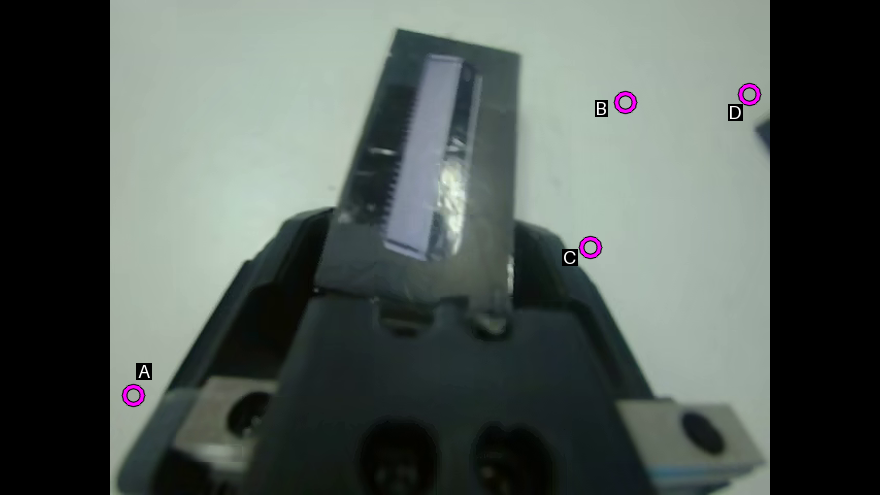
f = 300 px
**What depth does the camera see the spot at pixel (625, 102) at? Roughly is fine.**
Approx. 6 inches

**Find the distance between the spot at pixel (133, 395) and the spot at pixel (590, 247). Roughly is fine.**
Approx. 7 inches

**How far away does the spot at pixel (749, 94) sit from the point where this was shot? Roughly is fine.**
Approx. 7 inches

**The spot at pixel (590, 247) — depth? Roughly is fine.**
Approx. 5 inches

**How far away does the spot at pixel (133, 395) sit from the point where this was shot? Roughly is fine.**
Approx. 4 inches

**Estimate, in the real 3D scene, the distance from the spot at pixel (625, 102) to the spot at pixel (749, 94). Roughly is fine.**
Approx. 4 inches

